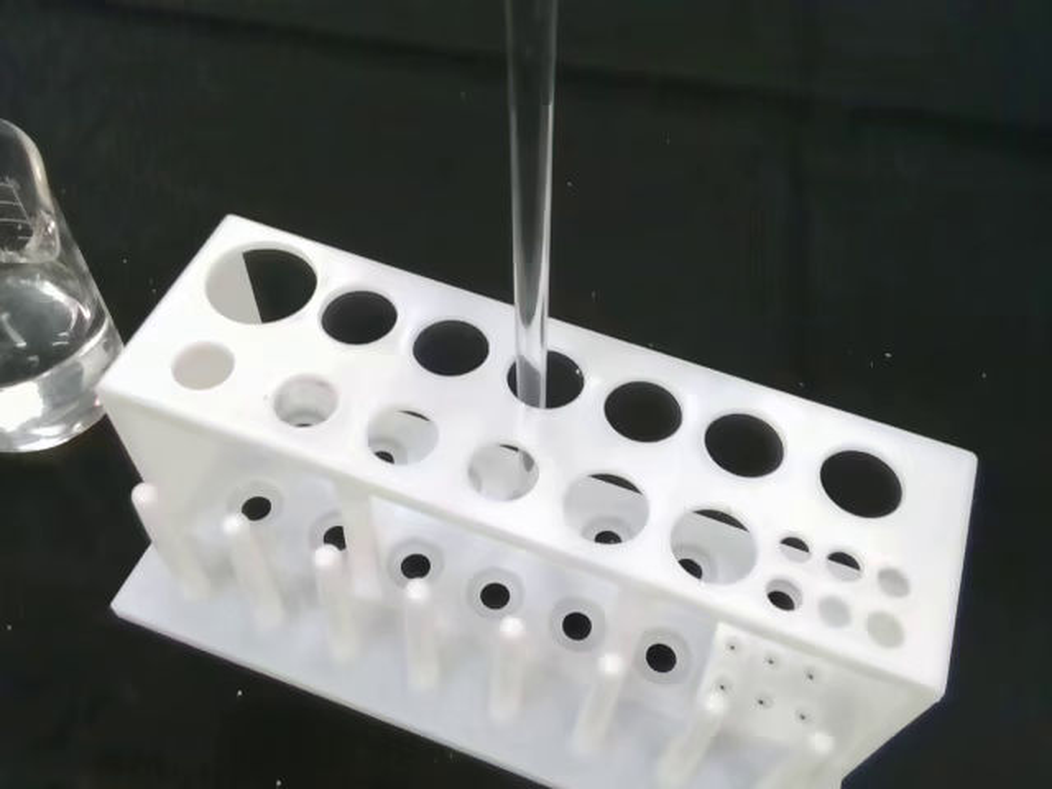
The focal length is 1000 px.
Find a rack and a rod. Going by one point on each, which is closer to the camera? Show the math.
Rack: at (543, 495), depth ≈ 25.6 cm
Rod: at (533, 183), depth ≈ 19.3 cm
Depths: 19.3 < 25.6
Closer: rod
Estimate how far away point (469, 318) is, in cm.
28.8
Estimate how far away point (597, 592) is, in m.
0.329
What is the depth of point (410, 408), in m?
0.269
